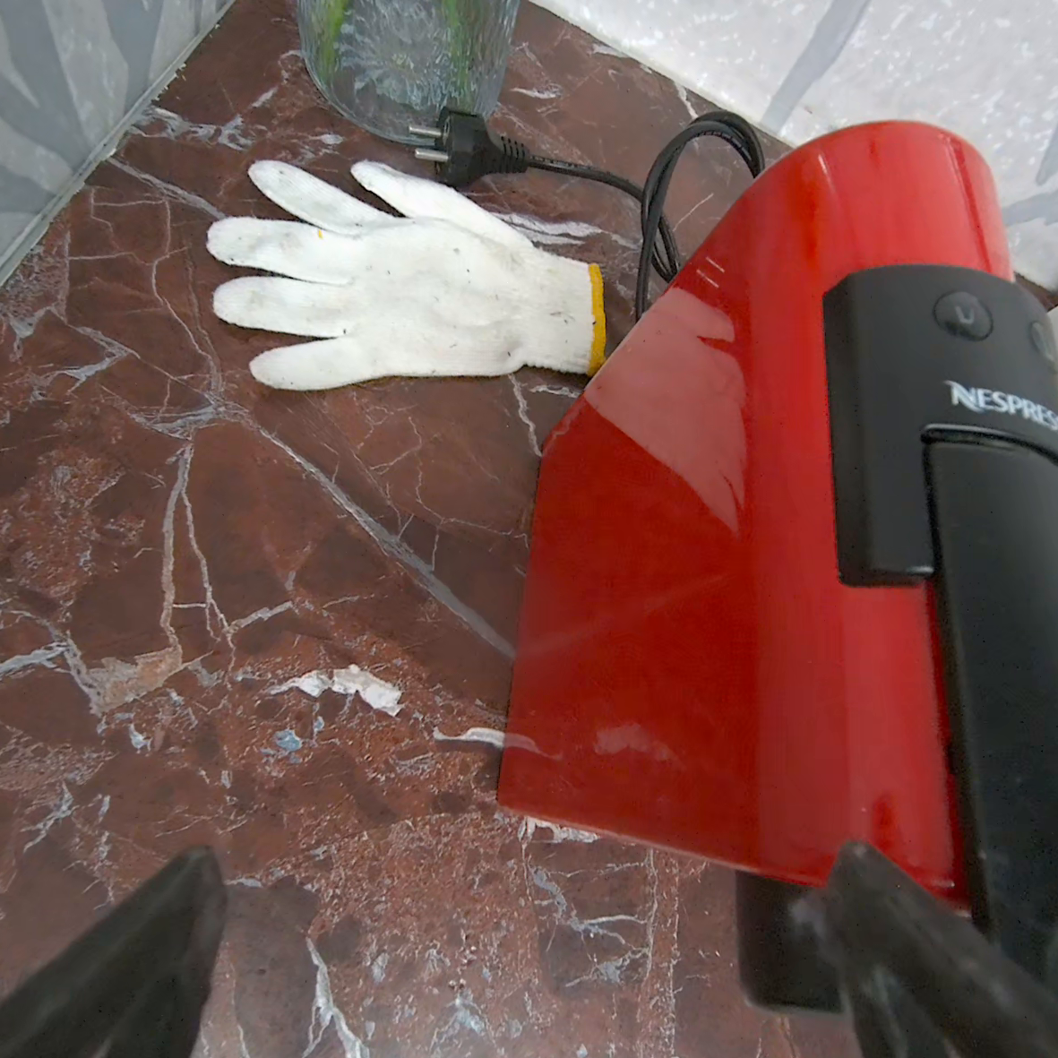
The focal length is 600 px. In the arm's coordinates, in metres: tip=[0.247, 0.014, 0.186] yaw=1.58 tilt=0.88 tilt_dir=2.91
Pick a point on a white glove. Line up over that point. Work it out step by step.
White glove: at (404, 288)
Spot straight below the gripper: (409, 821)
Gap right in the image ≈ -0.022 m
Gap up in the image ≈ 0.247 m
Image right, in the arm's axes = (cos(yaw), sin(yaw)) = (cos(1.58), sin(1.58)) = (-0.009, 1.000)
Image up, in the arm's axes = (-sin(yaw), cos(yaw)) = (-1.000, -0.009)
Move = gap right * image right + gap up * image up = -0.022 * (-0.009, 1.000) + 0.247 * (-1.000, -0.009) = (-0.247, -0.024) m
Goal = tip + move = (0.247, 0.014) + (-0.247, -0.024) = (0.000, -0.010) m
Distance to move = sqrt((-0.247)^2 + (-0.024)^2) = 0.248 m
Already lined up (within 0.02 m)? 0.248 >= 0.02, so no
